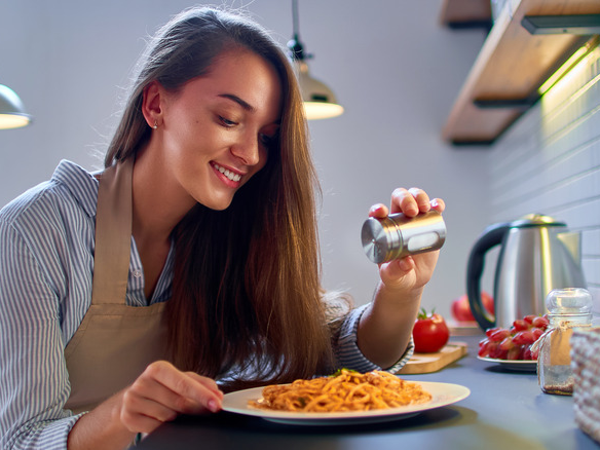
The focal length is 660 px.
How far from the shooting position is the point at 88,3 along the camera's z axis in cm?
316

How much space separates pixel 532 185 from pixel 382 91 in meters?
1.18

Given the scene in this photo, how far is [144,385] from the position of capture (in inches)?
29.6

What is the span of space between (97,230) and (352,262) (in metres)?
2.03

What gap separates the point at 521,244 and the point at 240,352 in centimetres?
68

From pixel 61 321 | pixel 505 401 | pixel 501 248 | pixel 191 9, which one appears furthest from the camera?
pixel 501 248

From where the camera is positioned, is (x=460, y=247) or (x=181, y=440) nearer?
(x=181, y=440)

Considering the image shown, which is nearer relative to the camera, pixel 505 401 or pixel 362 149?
pixel 505 401

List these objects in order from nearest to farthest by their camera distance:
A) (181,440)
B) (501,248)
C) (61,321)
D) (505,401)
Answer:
(181,440) < (505,401) < (61,321) < (501,248)

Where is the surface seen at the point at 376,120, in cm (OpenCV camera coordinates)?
(36, -48, 307)

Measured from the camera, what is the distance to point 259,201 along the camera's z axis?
1314 mm

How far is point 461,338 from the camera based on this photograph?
1873 millimetres

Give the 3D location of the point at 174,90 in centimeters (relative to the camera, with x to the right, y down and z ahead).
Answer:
(-23, -24, 119)

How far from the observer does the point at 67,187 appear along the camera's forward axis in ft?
3.72

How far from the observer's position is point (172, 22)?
50.7 inches

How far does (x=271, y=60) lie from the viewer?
1223 mm

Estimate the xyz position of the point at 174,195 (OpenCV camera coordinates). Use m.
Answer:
(-0.24, -0.06, 1.25)

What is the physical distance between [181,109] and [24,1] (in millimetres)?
2417

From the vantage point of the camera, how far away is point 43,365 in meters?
0.92

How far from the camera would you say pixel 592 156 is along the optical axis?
1404mm

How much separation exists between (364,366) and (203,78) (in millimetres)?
593

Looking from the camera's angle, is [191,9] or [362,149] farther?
[362,149]

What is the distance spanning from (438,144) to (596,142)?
1.66 metres
